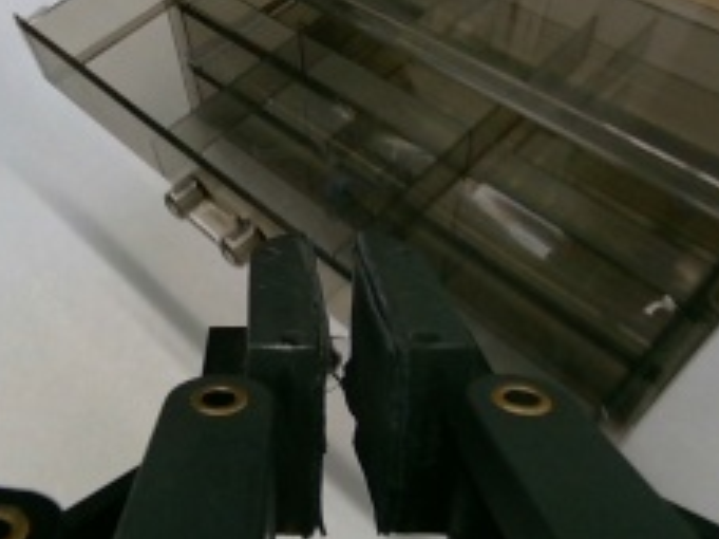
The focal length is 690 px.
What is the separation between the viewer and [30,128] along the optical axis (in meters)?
0.33

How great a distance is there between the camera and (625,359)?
221 millimetres

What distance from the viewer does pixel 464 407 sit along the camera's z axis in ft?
0.24

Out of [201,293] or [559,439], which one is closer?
[559,439]

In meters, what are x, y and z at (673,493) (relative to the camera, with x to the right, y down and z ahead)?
(0.098, 0.071, 0.235)

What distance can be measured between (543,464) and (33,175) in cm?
31.1

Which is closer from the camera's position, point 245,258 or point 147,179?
point 245,258

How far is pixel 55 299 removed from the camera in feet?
0.90

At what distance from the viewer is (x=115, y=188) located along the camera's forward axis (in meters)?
0.31

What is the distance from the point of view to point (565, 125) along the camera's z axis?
18.2 centimetres

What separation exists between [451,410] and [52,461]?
20.3 centimetres

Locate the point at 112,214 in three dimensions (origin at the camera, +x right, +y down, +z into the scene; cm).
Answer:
(-11.2, -2.5, 30.0)

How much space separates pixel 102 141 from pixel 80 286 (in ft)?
0.28

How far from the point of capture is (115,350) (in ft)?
0.86

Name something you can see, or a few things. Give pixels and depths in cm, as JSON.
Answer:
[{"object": "small knob", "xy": [213, 214], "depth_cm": 19.0}]

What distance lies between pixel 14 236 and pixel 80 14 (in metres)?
0.11

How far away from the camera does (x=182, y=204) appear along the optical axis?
0.19 m

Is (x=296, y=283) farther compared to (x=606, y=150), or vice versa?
(x=606, y=150)
